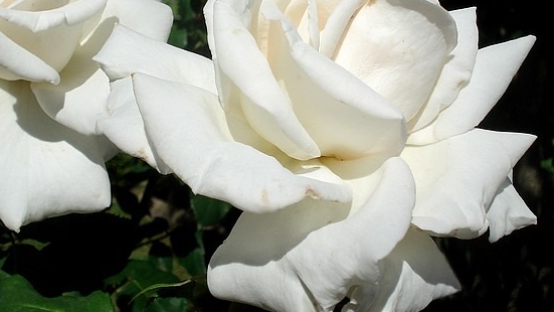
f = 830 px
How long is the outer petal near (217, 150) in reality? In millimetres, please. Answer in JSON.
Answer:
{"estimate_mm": 61}
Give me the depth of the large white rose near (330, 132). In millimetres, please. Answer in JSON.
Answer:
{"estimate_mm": 219}
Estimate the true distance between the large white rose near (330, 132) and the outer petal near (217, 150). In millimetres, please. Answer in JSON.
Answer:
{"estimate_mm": 31}
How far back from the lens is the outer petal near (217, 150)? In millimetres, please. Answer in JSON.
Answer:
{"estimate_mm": 212}
